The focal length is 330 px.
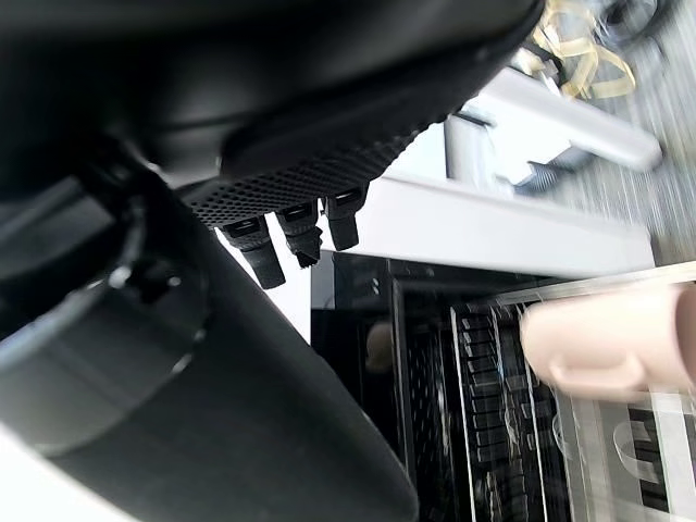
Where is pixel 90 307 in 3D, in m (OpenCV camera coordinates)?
(-0.033, 0.005, 0.042)

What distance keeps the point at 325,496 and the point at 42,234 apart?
65 mm

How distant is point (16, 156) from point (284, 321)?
0.046 meters

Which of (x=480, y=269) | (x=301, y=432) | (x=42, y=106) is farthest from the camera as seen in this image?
(x=480, y=269)

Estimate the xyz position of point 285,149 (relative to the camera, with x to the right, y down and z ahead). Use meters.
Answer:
(-0.012, -0.023, 0.061)

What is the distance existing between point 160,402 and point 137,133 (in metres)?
0.040

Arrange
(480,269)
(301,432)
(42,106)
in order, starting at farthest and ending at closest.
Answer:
(480,269) > (301,432) > (42,106)

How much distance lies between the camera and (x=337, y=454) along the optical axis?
6.7cm

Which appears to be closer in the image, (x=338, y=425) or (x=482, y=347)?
(x=338, y=425)

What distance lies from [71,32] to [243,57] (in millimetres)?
18

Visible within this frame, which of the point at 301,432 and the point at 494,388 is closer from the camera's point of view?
the point at 301,432

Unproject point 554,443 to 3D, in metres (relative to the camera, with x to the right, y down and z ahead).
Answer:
(0.257, 0.214, 0.408)

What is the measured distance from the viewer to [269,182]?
0.070 meters

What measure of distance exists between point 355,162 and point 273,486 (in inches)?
2.61

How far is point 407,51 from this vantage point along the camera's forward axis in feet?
0.160

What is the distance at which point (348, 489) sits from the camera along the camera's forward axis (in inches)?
2.71

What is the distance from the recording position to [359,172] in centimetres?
7.7

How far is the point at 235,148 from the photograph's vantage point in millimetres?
57

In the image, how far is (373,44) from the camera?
0.046 metres

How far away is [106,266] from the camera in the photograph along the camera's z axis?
1.79 inches

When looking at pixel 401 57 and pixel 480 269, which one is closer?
pixel 401 57

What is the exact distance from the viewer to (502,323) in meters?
0.384
